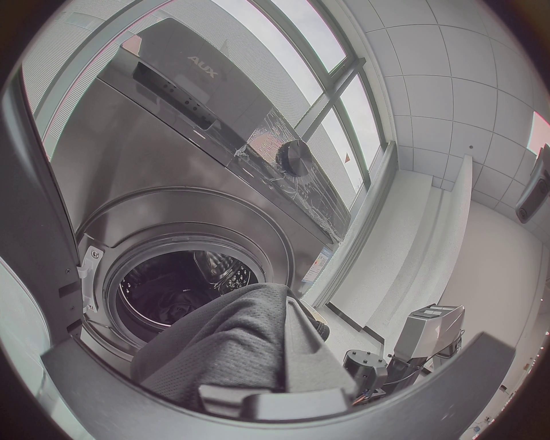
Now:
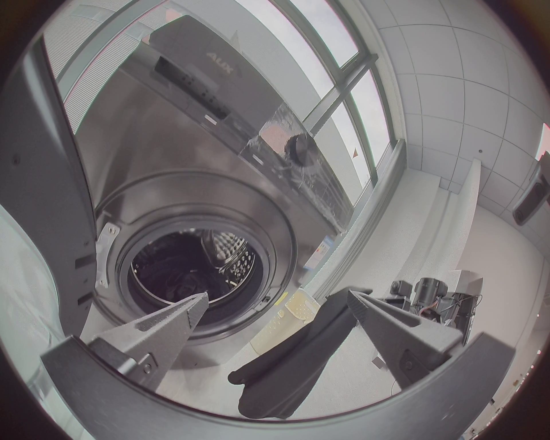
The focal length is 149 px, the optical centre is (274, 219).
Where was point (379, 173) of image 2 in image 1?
[372, 176]
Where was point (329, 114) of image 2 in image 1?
[320, 120]
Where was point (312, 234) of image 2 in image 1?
[309, 247]
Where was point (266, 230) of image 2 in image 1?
[260, 246]
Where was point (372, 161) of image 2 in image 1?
[364, 165]
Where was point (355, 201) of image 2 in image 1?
[350, 207]
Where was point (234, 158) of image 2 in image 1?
[222, 171]
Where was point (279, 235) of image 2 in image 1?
[274, 250]
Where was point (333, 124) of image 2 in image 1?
[323, 130]
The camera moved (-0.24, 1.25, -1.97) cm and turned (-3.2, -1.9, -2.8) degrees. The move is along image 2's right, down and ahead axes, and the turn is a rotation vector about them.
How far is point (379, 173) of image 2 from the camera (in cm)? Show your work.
Match in image 1: (372, 176)
Lens distortion: too large to triangulate
Depth by eye ≈ 181.9 cm
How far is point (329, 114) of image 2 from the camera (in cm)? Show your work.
Match in image 1: (320, 120)
Lens distortion: too large to triangulate
Depth by eye ≈ 93.8 cm
